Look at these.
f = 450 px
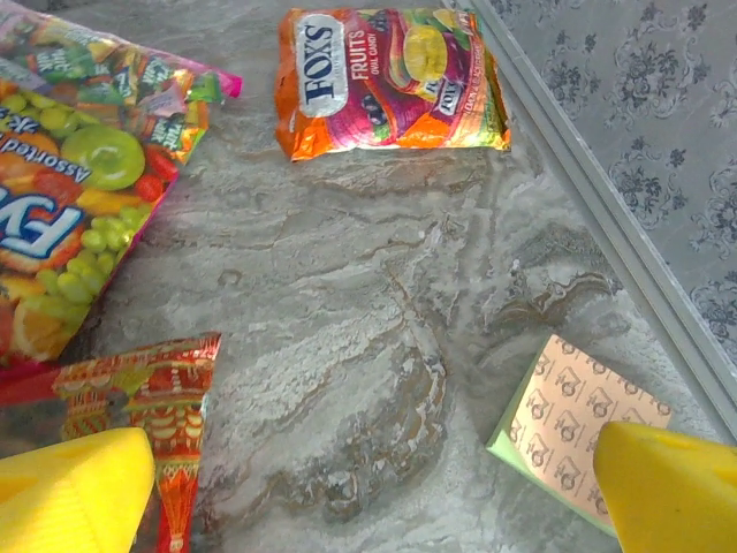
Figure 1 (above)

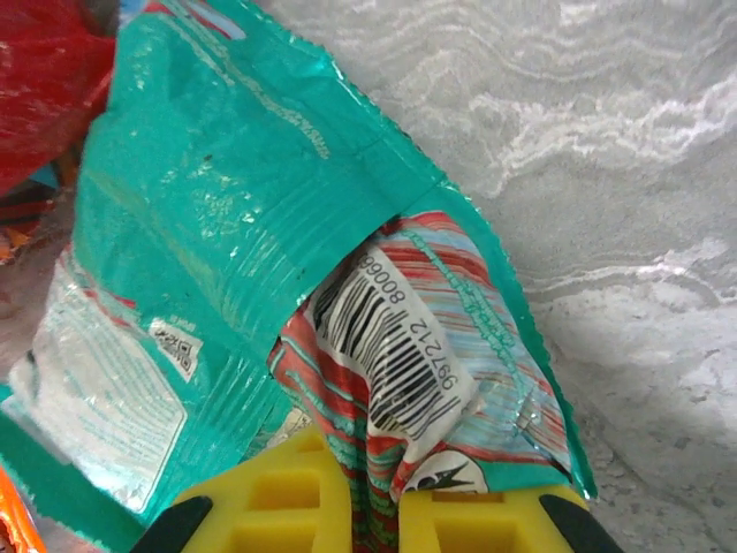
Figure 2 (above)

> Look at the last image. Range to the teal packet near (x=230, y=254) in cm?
That's 7.1 centimeters.
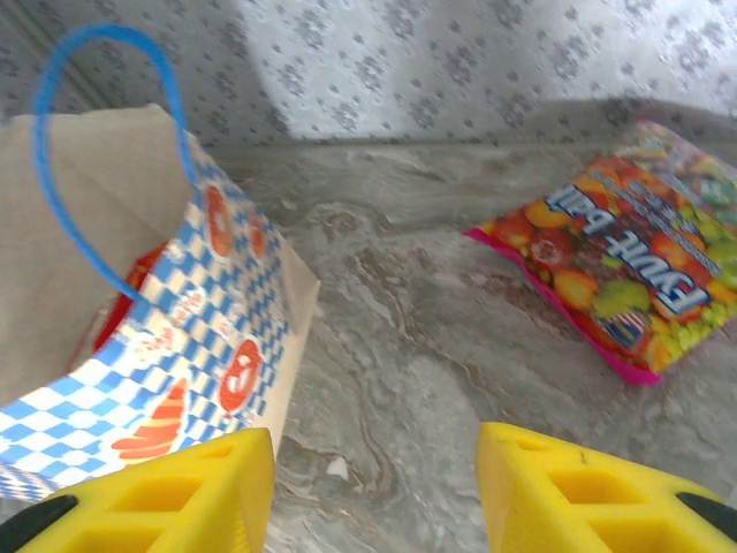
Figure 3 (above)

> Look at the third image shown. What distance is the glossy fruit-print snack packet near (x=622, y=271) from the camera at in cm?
Roughly 38.0 centimeters from the viewpoint.
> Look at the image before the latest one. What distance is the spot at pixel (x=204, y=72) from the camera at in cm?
8.1 centimeters.
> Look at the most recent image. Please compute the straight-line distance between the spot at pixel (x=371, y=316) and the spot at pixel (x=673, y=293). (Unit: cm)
About 27.8 centimeters apart.
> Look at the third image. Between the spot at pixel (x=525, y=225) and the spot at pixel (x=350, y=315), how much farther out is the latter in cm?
6.6 centimeters.
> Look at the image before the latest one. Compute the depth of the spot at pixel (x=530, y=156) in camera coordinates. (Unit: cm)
9.9 centimeters.
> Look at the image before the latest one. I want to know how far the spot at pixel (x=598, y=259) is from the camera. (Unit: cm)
Its depth is about 10.2 centimeters.
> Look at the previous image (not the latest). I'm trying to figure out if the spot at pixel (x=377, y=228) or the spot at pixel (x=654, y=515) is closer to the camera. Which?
Should be the spot at pixel (x=377, y=228).
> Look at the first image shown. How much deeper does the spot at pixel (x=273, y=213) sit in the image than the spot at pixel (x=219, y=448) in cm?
Just about 5.4 centimeters.
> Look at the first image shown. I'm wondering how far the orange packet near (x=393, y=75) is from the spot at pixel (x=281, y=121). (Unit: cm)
Estimated: 8.3 centimeters.
